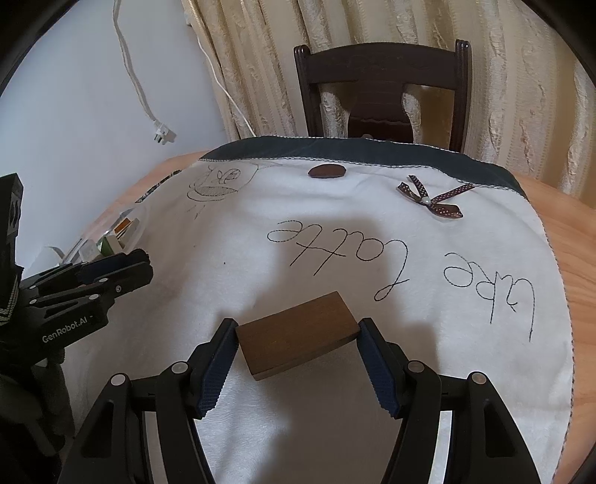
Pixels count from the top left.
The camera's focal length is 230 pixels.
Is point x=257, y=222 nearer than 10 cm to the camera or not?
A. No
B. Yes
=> A
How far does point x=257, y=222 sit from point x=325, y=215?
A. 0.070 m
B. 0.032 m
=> A
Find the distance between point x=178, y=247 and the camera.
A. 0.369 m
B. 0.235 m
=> B
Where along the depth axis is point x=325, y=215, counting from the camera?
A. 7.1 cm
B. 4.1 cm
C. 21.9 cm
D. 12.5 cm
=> C
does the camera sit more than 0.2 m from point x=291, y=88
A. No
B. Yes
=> B
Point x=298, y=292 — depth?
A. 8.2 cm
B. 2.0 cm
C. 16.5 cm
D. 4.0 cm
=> C
